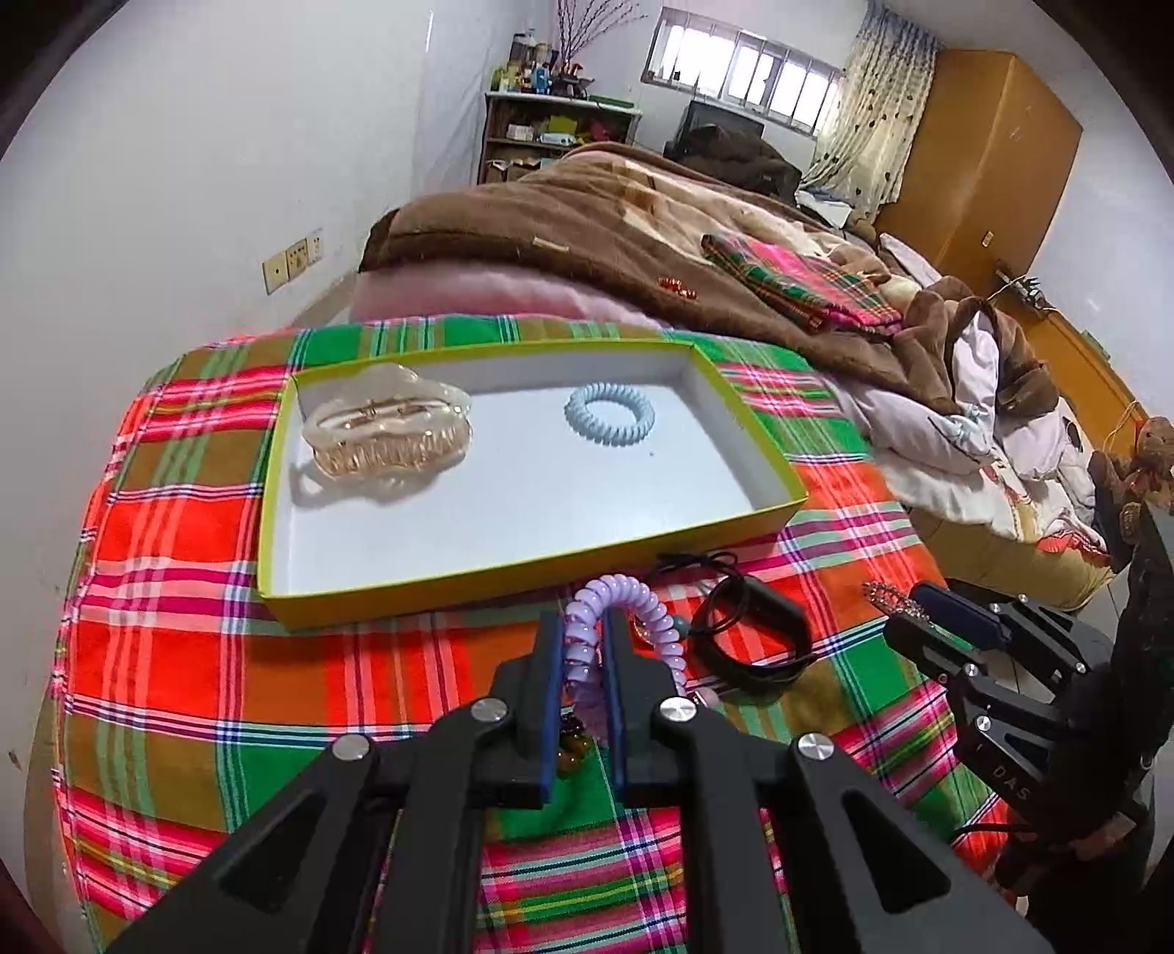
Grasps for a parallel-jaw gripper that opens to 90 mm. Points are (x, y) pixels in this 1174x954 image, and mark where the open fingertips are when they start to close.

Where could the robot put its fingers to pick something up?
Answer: [[602, 532], [632, 607]]

